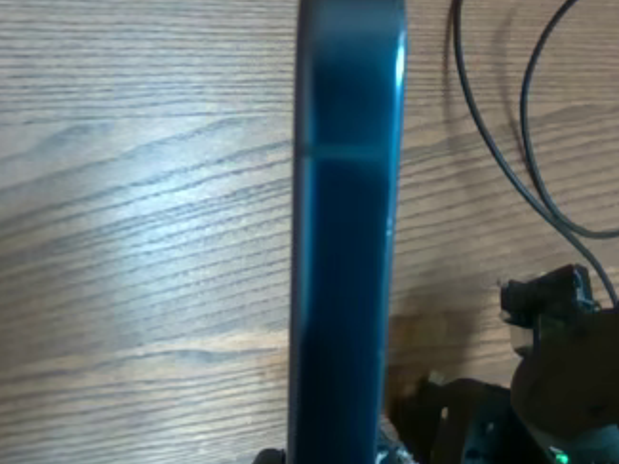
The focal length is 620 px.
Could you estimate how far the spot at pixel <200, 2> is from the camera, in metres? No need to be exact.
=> Around 0.35 m
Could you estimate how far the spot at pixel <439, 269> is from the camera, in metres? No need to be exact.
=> Around 0.41 m
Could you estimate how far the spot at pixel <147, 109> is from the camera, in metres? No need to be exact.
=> Around 0.34 m
